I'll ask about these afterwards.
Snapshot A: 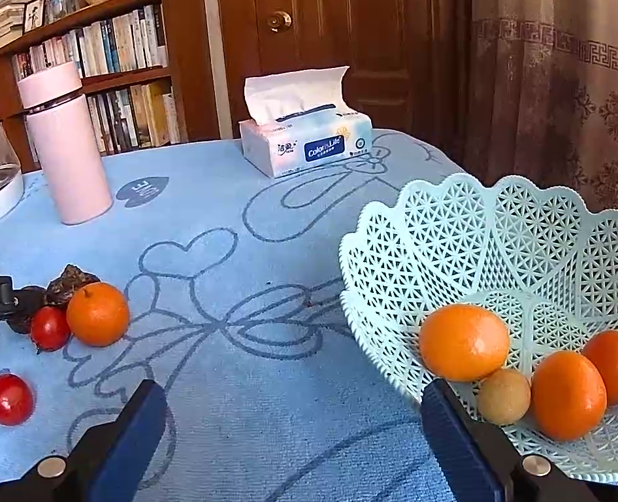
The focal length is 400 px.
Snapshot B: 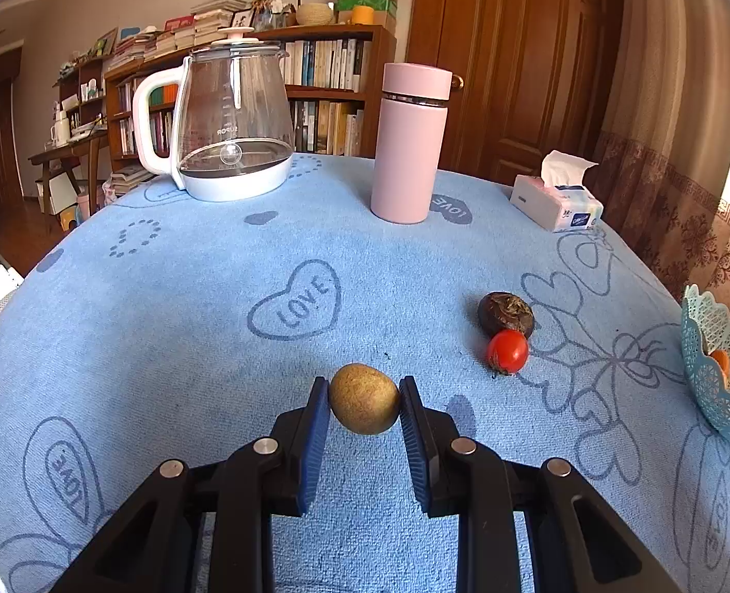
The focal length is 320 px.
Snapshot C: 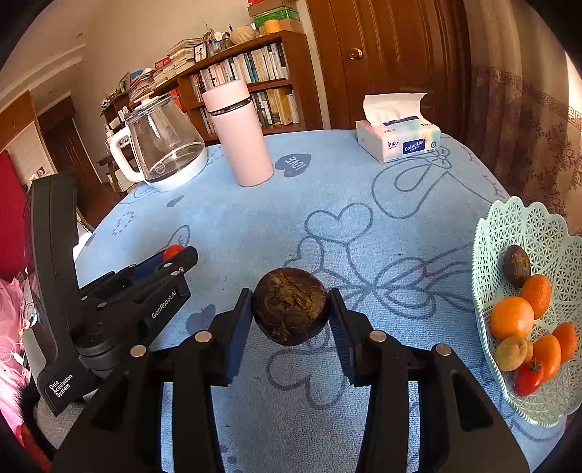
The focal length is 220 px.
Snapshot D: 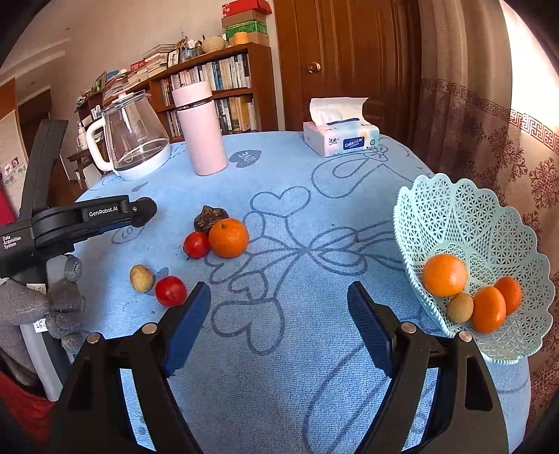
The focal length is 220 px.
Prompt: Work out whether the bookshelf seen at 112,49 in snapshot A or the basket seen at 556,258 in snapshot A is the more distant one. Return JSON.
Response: {"estimate": "bookshelf"}

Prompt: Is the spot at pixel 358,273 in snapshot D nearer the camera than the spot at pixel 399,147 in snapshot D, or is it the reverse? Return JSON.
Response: {"estimate": "spot at pixel 358,273 in snapshot D"}

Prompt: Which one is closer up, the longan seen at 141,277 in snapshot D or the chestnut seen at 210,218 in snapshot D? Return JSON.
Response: {"estimate": "longan"}

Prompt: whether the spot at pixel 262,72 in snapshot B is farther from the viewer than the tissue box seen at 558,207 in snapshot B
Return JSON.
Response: {"estimate": false}

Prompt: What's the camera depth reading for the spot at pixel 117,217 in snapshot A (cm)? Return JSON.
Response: {"estimate_cm": 36}

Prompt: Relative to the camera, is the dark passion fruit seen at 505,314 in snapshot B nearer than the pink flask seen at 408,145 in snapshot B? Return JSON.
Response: {"estimate": true}

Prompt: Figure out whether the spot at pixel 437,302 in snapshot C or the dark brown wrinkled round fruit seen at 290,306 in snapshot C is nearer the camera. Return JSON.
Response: {"estimate": "dark brown wrinkled round fruit seen at 290,306 in snapshot C"}

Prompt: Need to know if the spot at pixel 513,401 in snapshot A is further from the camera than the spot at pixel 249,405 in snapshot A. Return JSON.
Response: {"estimate": false}

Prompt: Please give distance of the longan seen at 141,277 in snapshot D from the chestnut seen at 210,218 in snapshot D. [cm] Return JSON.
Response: {"estimate_cm": 10}

